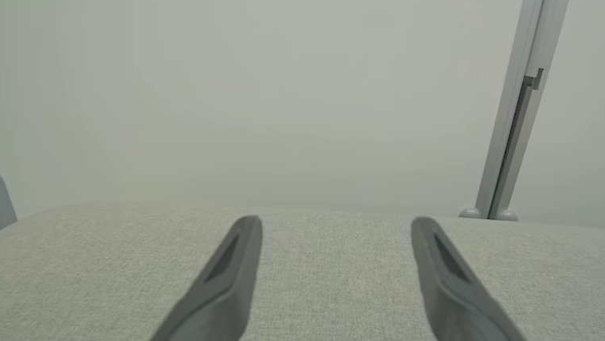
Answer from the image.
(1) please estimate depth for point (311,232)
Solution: 38.6 centimetres from the camera.
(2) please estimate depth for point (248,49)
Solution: 66.2 centimetres from the camera.
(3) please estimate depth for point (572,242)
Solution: 36.7 centimetres from the camera.
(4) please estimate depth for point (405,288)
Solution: 29.7 centimetres from the camera.
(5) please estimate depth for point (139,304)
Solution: 29.0 centimetres from the camera.
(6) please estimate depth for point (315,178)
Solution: 73.0 centimetres from the camera.
